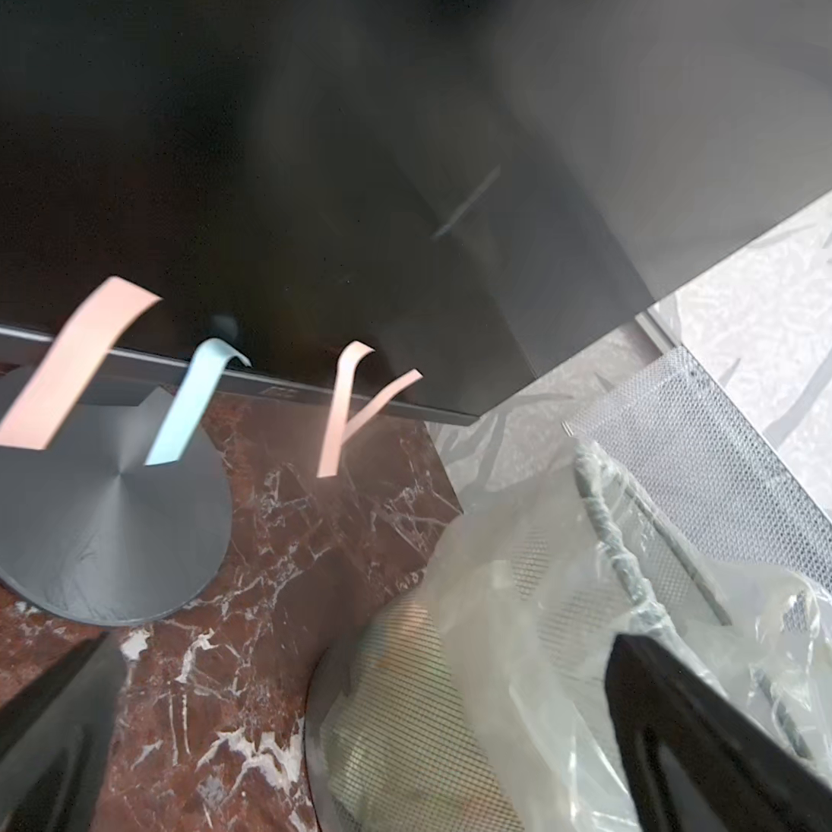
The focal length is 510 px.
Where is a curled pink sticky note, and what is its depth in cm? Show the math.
Location: (115, 305)
Opposite edges: (8, 446), (132, 284)
Size in pixels = sqrt((132 - 8)^2 + (446 - 284)^2) = 204 px
Physical size ≈ 7.4 cm
Distance from the camera = focal length * physical size / size in pixels = 510 * 7.4 / 204 = 18.5 cm
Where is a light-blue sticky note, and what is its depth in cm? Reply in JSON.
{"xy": [211, 355], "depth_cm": 22.8}
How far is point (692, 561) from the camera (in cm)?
41.8
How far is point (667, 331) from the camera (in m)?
0.741
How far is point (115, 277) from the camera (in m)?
0.170
